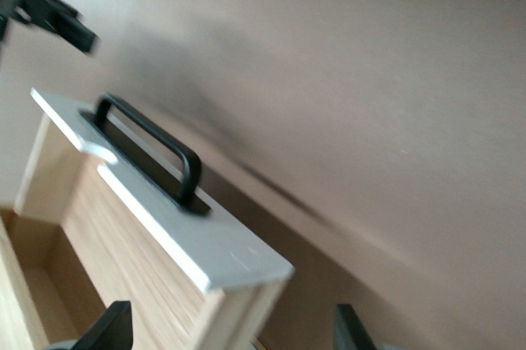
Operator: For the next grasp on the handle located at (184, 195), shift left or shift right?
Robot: Left
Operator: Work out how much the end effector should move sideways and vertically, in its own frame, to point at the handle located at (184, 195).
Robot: Left by 4.5 centimeters and up by 4.1 centimeters
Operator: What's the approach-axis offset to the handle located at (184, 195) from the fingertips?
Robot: 10.5 centimeters
